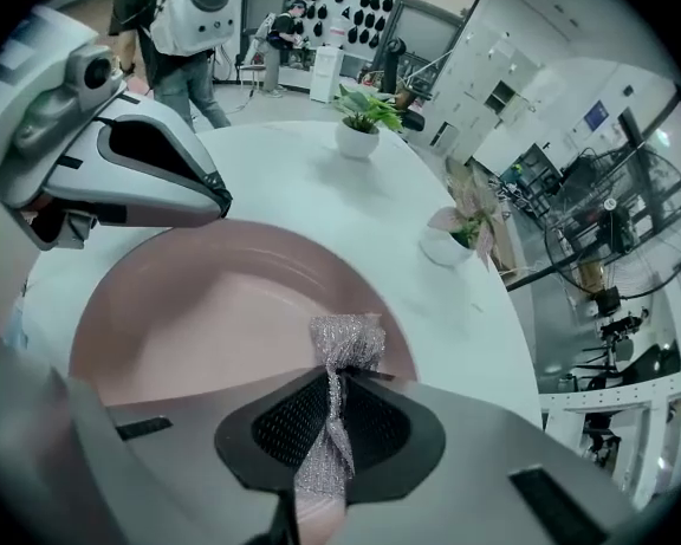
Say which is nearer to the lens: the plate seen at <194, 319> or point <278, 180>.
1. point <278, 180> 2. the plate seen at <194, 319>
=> 2
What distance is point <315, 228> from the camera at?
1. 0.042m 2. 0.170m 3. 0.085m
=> 2
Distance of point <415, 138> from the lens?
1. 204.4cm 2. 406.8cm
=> 1
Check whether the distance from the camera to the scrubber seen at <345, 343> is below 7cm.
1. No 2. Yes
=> 1
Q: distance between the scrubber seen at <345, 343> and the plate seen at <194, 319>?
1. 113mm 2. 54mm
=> 1
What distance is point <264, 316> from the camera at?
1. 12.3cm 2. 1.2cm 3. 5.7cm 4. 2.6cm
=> 1
